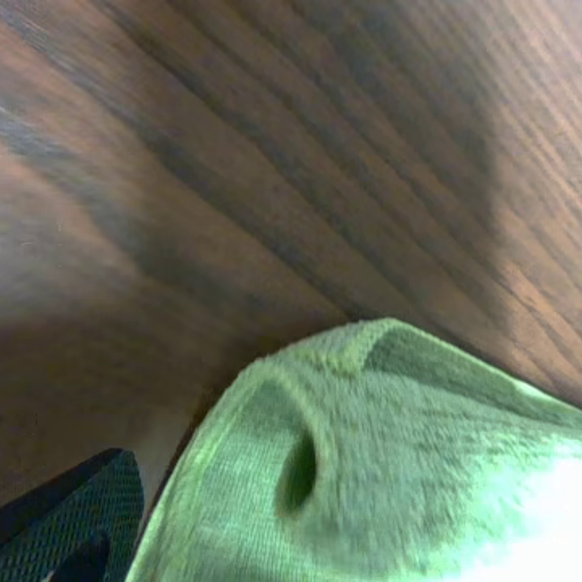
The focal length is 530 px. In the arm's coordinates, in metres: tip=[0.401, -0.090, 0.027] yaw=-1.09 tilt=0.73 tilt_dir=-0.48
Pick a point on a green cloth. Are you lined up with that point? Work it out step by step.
Green cloth: pixel (383, 463)
Going straight down, the gripper lands at: (273, 428)
Gap right in the picture: about 0.031 m
Gap up in the picture: about -0.015 m
Picture right, in the arm's axes = (cos(yaw), sin(yaw)) = (cos(-1.09), sin(-1.09)) = (0.462, -0.887)
Picture up, in the arm's axes = (-sin(yaw), cos(yaw)) = (0.887, 0.462)
Move = gap right * picture right + gap up * picture up = 0.031 * (0.462, -0.887) + (-0.015) * (0.887, 0.462) = (0.001, -0.034) m
New position = tip + move = (0.401, -0.090) + (0.001, -0.034) = (0.402, -0.124) m
Length of the move = sqrt(0.001^2 + (-0.034)^2) = 0.034 m
Lined up (within 0.02 m)? 0.034 >= 0.02, so no
